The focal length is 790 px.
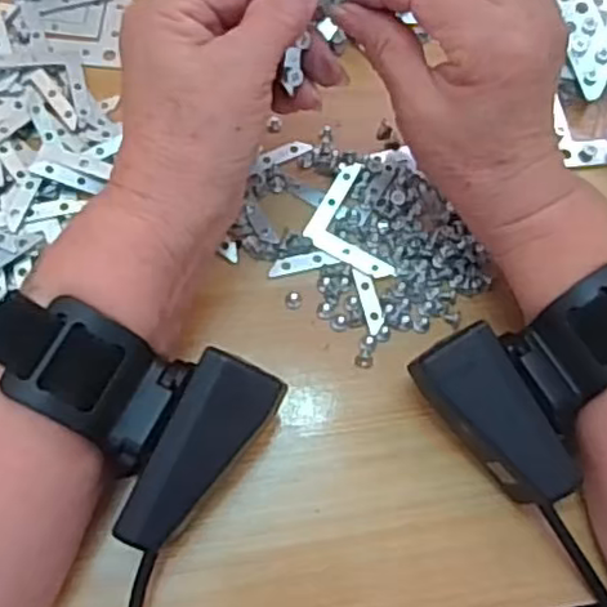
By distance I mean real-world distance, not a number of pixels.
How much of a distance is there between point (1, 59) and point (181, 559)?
238 millimetres

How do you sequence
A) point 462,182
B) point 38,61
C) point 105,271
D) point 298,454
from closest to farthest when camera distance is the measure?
point 105,271 < point 462,182 < point 298,454 < point 38,61

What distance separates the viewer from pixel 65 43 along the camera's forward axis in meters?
0.375

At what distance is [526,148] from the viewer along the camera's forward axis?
0.910 feet

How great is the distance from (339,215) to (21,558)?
0.182m

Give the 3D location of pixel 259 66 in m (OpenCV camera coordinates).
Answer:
(-0.015, -0.082, 0.265)

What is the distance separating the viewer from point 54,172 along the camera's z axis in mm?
345

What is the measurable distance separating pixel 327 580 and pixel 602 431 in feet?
0.381

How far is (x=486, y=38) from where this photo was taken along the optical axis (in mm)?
257

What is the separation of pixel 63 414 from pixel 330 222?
5.77 inches

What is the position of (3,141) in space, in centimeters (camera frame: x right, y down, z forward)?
(-13.2, -7.3, 35.0)

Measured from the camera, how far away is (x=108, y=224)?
26.4 cm

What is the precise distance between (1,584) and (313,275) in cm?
16.3

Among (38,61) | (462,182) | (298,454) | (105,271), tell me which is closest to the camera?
(105,271)

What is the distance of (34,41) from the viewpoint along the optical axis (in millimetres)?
375

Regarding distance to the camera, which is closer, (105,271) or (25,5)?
(105,271)

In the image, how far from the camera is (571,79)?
37.4 cm

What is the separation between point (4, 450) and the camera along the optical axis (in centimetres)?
25.1

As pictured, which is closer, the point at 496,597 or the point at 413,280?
the point at 496,597

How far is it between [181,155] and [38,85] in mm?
137

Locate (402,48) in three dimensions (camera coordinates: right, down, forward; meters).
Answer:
(0.037, -0.096, 0.285)

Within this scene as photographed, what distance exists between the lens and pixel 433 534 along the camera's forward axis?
12.27 inches

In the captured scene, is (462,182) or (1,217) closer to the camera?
(462,182)
